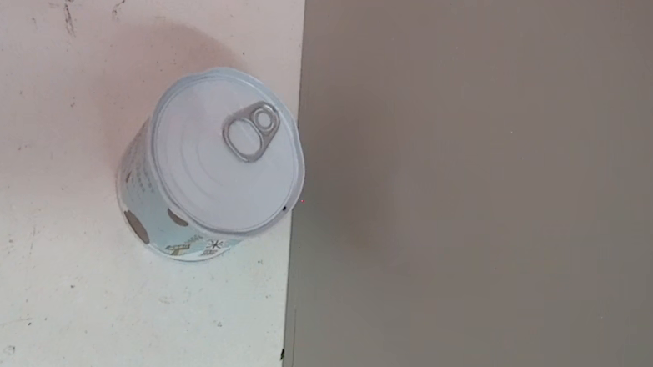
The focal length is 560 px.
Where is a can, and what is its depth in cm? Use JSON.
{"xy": [213, 163], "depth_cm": 24.6}
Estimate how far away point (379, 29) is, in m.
0.286
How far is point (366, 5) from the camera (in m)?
0.302
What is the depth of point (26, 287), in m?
0.252
